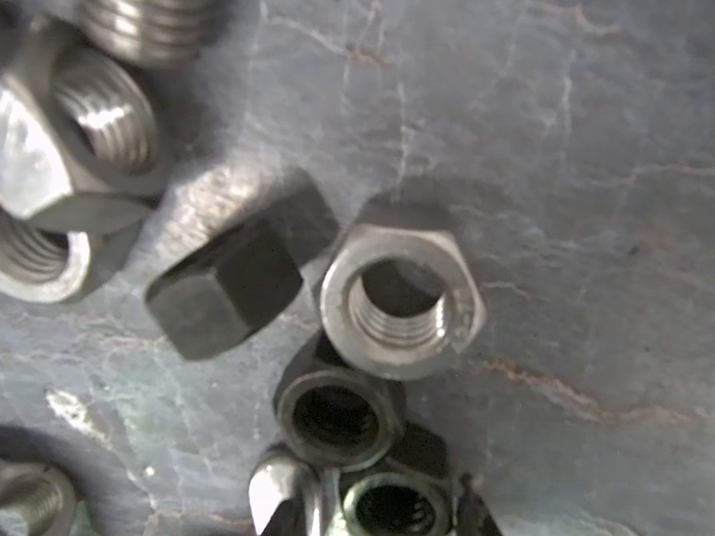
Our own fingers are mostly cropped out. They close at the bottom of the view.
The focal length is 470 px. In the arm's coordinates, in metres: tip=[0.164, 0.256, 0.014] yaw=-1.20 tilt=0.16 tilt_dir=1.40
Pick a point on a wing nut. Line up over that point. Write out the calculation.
Wing nut: pixel (281, 477)
Going straight down, the gripper lands at: (372, 527)
Error right in the picture ≈ -0.020 m
Error up in the picture ≈ 0.007 m
Picture right, in the arm's axes = (cos(yaw), sin(yaw)) = (cos(-1.20), sin(-1.20)) = (0.362, -0.932)
Picture up, in the arm's axes = (-sin(yaw), cos(yaw)) = (0.932, 0.362)
Move = error right × picture right + error up × picture up = -0.020 × (0.362, -0.932) + 0.007 × (0.932, 0.362) = (-0.001, 0.021) m
Target = tip + move = (0.164, 0.256) + (-0.001, 0.021) = (0.163, 0.277) m
Length of the move = √((-0.001)² + 0.021²) = 0.021 m
Lined up already (within 0.02 m)? 0.021 ≥ 0.02, so no
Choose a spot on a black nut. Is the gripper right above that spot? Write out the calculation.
Black nut: pixel (397, 510)
Going straight down, the gripper lands at: (372, 527)
Error right in the picture ≈ 0.004 m
Error up in the picture ≈ 0.005 m
Picture right, in the arm's axes = (cos(yaw), sin(yaw)) = (cos(-1.20), sin(-1.20)) = (0.362, -0.932)
Picture up, in the arm's axes = (-sin(yaw), cos(yaw)) = (0.932, 0.362)
Move = error right × picture right + error up × picture up = 0.004 × (0.362, -0.932) + 0.005 × (0.932, 0.362) = (0.006, -0.002) m
Target = tip + move = (0.164, 0.256) + (0.006, -0.002) = (0.170, 0.254) m
Length of the move = √(0.006² + (-0.002)²) = 0.006 m
Lined up (within 0.02 m)? 0.006 < 0.02, so yes
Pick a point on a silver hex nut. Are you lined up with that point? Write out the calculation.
Silver hex nut: pixel (401, 296)
Going straight down, the gripper lands at: (372, 527)
Error right in the picture ≈ 0.004 m
Error up in the picture ≈ 0.046 m
Picture right, in the arm's axes = (cos(yaw), sin(yaw)) = (cos(-1.20), sin(-1.20)) = (0.362, -0.932)
Picture up, in the arm's axes = (-sin(yaw), cos(yaw)) = (0.932, 0.362)
Move = error right × picture right + error up × picture up = 0.004 × (0.362, -0.932) + 0.046 × (0.932, 0.362) = (0.044, 0.013) m
Target = tip + move = (0.164, 0.256) + (0.044, 0.013) = (0.208, 0.269) m
Length of the move = √(0.044² + 0.013²) = 0.046 m
Lined up (within 0.02 m)? 0.046 ≥ 0.02, so no
